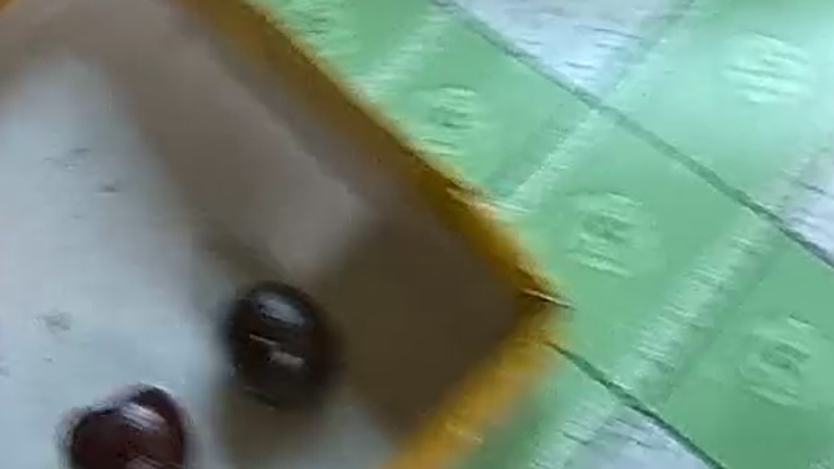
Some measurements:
Operator: What's the minimum gripper opening that fits around the dark cherry seen at (285, 356), in cm?
Robot: 2.3 cm
